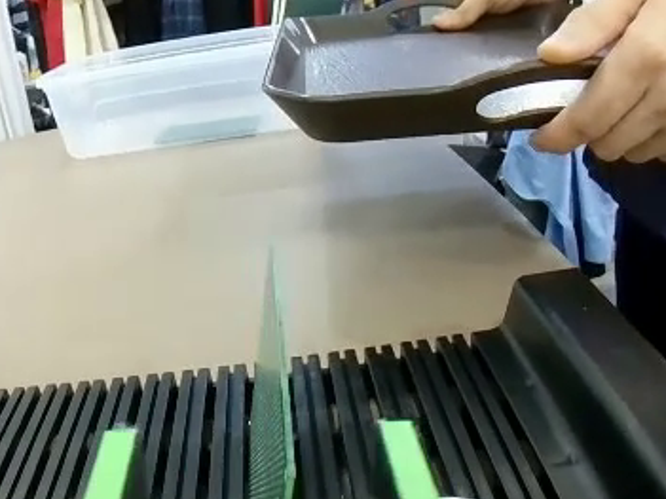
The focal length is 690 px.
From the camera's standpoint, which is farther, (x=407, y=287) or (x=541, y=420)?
(x=407, y=287)

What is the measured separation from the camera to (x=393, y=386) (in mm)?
276

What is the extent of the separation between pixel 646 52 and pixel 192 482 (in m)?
0.254

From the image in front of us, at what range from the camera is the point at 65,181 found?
67.5cm

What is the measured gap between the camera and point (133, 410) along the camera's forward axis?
0.887 ft

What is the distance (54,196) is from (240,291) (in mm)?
330

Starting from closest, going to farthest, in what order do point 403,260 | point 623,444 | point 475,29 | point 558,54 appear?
point 623,444
point 558,54
point 403,260
point 475,29

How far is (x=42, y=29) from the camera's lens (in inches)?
74.40

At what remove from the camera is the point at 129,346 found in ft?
1.116

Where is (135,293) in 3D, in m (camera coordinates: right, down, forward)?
(-0.120, 0.027, 0.404)

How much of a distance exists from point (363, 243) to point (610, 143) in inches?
7.16

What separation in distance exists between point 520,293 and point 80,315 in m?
0.248

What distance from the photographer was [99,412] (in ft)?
0.883

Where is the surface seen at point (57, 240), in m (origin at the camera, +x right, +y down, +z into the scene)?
(-0.218, -0.008, 0.513)

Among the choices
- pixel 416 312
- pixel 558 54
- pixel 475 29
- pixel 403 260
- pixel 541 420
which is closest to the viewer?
pixel 541 420

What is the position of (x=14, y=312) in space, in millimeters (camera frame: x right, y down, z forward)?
(-198, 39, 393)

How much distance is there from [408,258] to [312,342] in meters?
0.108

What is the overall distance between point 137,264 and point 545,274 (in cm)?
27.4

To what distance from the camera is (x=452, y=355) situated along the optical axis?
29.1cm

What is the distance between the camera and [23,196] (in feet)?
2.105

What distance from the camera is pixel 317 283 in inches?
15.46

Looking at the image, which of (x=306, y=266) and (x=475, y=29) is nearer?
(x=306, y=266)
